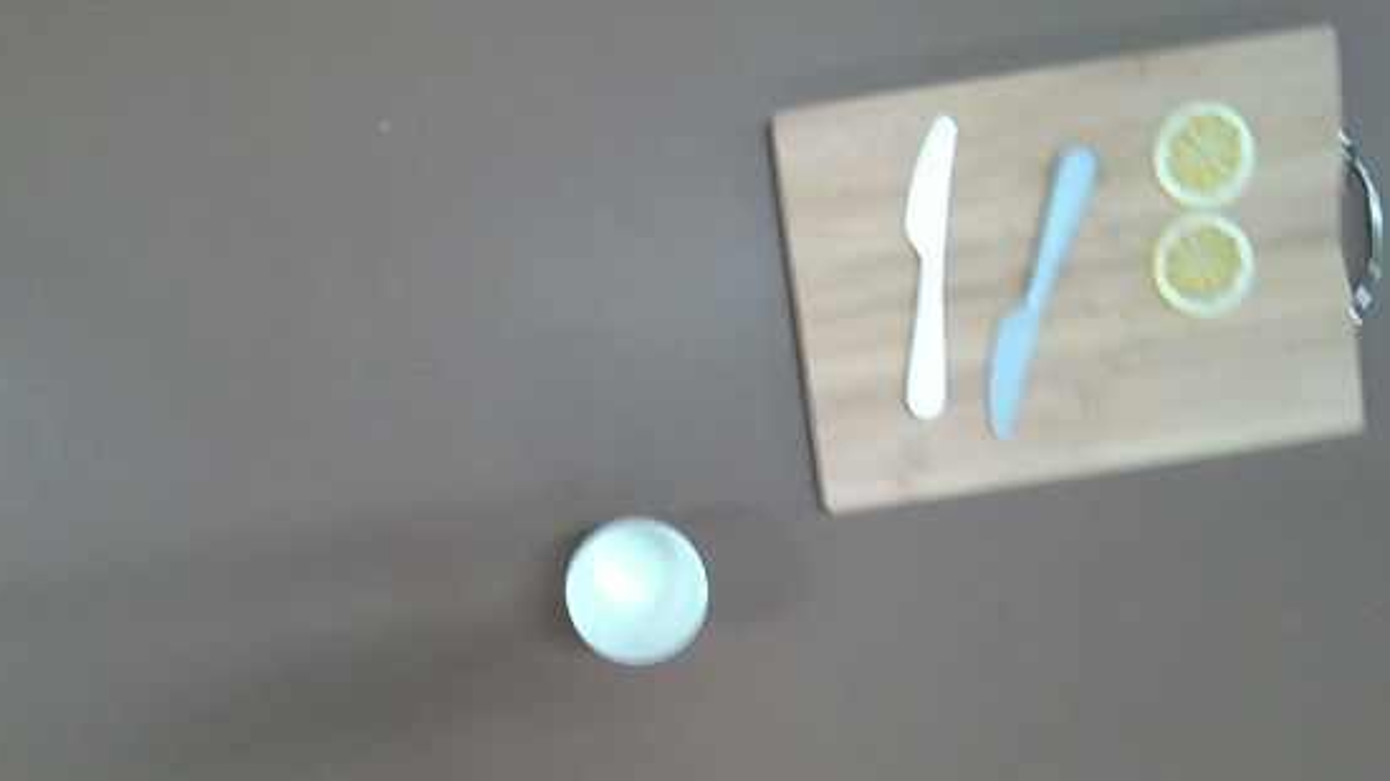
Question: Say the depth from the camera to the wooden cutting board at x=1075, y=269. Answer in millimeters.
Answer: 576 mm

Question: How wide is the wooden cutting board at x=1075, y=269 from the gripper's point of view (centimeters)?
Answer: 33.1 cm

